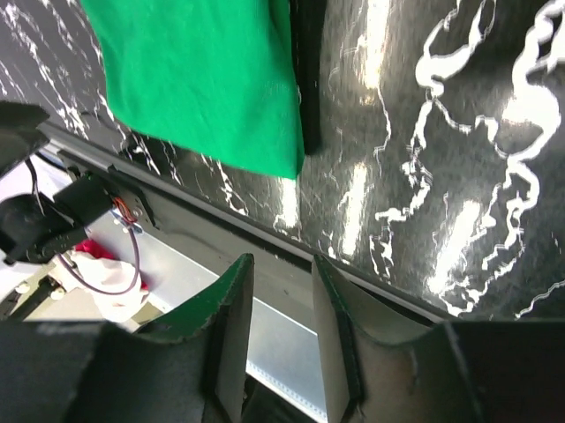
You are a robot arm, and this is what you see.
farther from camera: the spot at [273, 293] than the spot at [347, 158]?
Yes.

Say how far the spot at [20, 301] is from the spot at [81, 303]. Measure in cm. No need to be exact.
20 cm.

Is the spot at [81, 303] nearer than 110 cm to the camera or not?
No.

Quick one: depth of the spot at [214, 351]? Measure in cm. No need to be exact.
7 cm.

